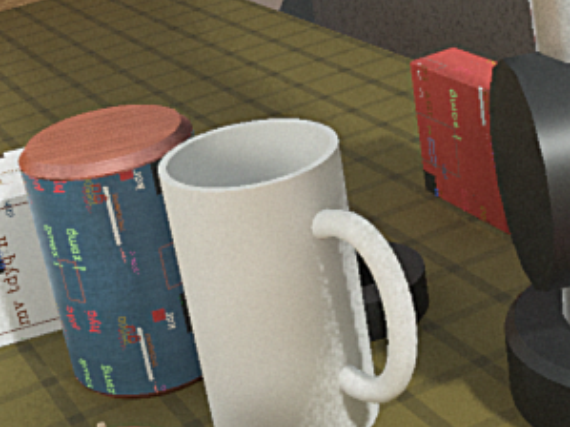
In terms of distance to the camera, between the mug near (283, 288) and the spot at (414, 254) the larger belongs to the spot at (414, 254).
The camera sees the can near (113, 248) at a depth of 504 mm.
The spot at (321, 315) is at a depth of 458 mm.
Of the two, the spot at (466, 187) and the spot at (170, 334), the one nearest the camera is the spot at (170, 334).
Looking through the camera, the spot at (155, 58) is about 1008 mm away.
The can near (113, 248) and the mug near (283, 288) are 89 mm apart.
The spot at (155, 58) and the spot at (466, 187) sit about 427 mm from each other.
